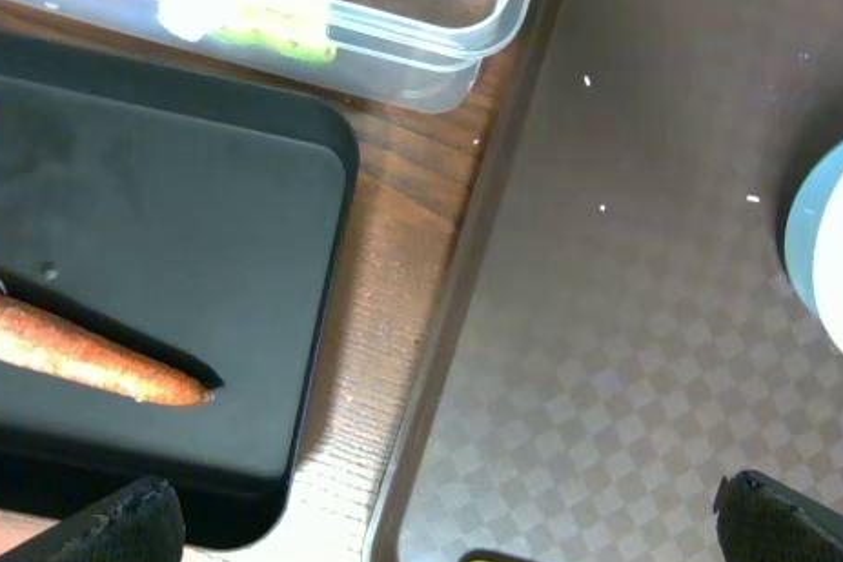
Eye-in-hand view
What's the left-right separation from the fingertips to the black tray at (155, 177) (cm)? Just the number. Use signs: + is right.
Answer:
-13.5
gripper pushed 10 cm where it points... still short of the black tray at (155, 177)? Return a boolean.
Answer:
True
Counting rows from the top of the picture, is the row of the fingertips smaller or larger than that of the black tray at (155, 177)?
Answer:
Larger
